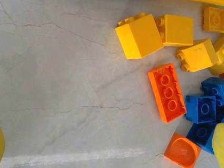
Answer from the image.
<question>Depth reading at the table @ (x=19, y=34) in centimeters?</question>
<answer>20.0 centimetres</answer>
<question>Give me the longest visible dimension of the flat orange brick @ (x=166, y=92). Use centimeters.</question>
<answer>6.5 centimetres</answer>
<question>Please tell me the depth of the flat orange brick @ (x=166, y=92) as seen from the camera. Use centimeters.</question>
<answer>25.1 centimetres</answer>
